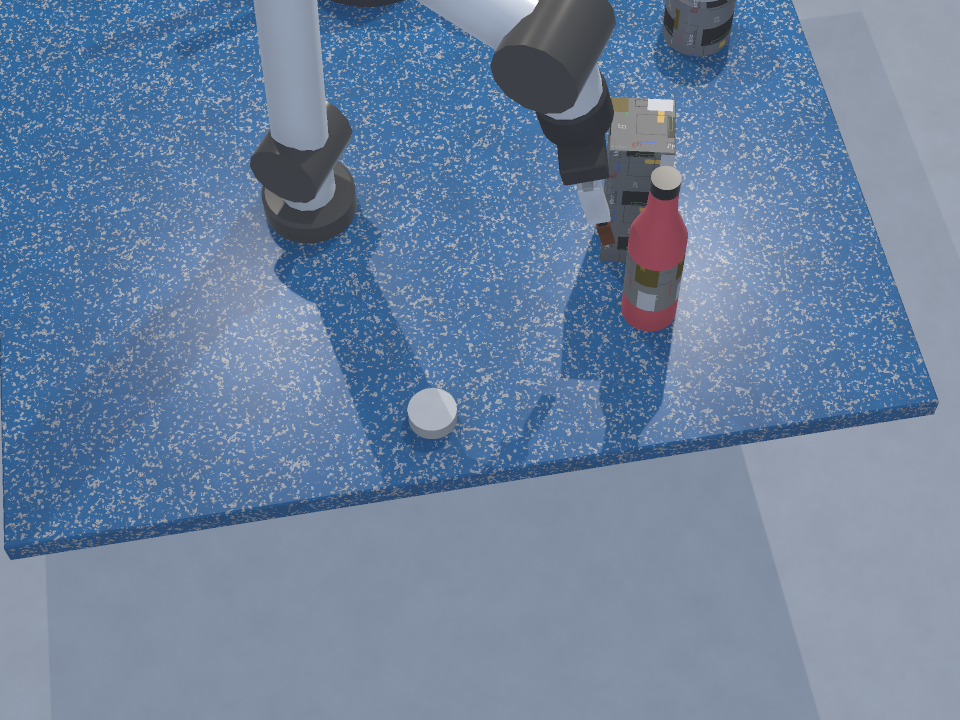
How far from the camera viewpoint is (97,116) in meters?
1.978

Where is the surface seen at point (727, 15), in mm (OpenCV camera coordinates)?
(292, -406, 1966)

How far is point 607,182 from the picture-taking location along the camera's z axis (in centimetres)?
173.7

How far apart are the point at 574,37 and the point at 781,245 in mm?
561

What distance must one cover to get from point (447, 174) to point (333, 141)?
0.591 ft

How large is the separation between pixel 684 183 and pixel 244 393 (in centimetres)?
55.8

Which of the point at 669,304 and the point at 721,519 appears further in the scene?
the point at 721,519

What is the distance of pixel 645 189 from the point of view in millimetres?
1743

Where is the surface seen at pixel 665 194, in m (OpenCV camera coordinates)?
(0.181, -0.161, 1.627)

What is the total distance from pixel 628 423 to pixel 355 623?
842 millimetres

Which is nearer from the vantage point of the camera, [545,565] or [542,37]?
[542,37]

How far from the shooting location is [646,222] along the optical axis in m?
1.675

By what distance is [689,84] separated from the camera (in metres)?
1.993

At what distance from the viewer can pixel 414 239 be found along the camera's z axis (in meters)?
1.878

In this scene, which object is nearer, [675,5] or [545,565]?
[675,5]

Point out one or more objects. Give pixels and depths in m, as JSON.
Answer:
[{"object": "bottle", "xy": [655, 255], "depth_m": 1.691}, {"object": "box", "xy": [634, 162], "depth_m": 1.706}]

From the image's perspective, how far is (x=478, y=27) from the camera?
1.420 metres

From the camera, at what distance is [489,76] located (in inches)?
78.88
